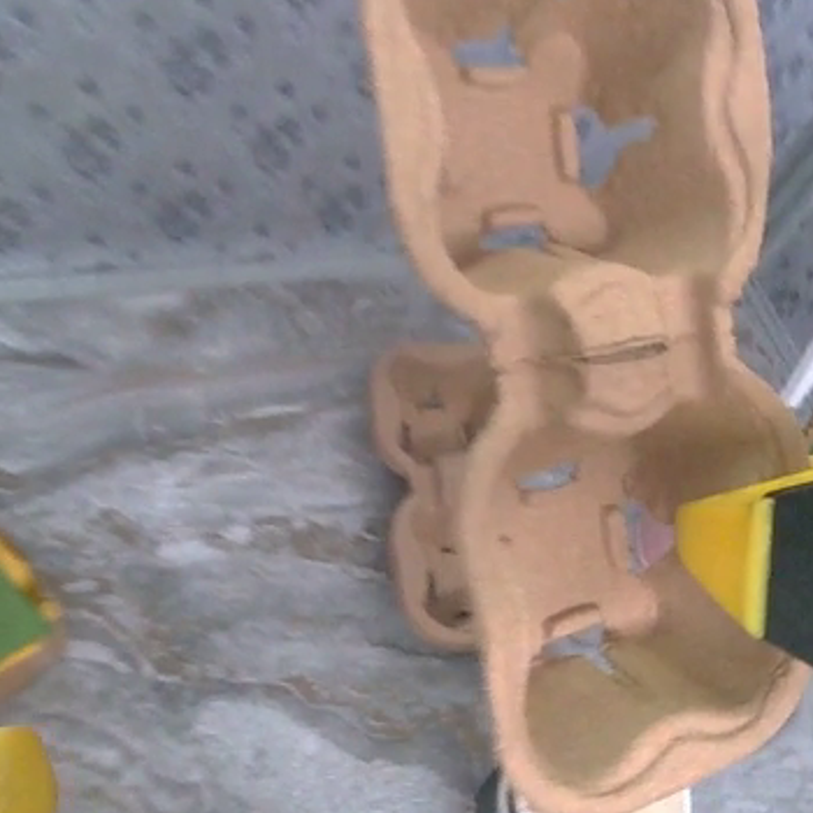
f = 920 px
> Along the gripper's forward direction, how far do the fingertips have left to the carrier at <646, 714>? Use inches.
Around 4.0 inches to go.
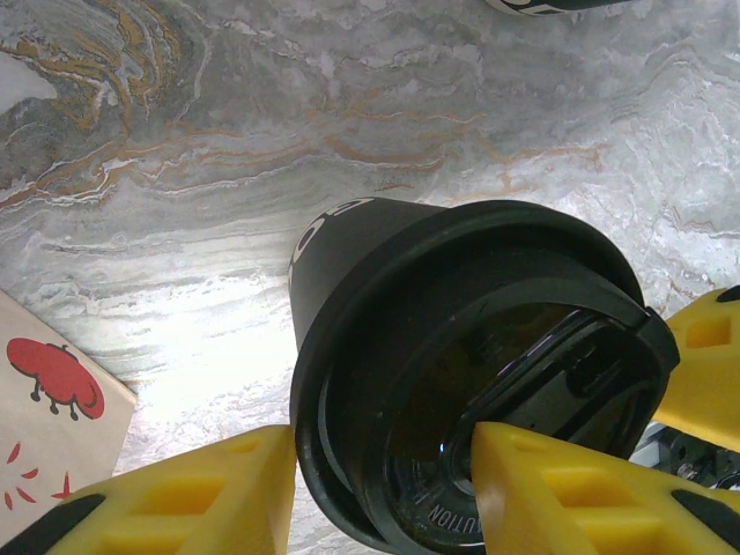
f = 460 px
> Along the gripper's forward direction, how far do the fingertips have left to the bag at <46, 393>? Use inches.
Around 1.6 inches to go.
